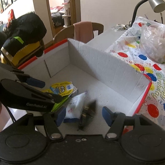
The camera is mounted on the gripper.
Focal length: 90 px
> Which object, point (89, 60) or point (63, 154), has more distance to the camera? Reply in plain English.
Point (89, 60) is further away.
> Which object, the balloon-print cloth at (162, 88) or point (46, 41), has more distance to the camera? Reply in plain English.
Point (46, 41) is further away.
> Which object, point (77, 57) or point (113, 75), has more distance to the camera? Reply in plain English.
Point (77, 57) is further away.
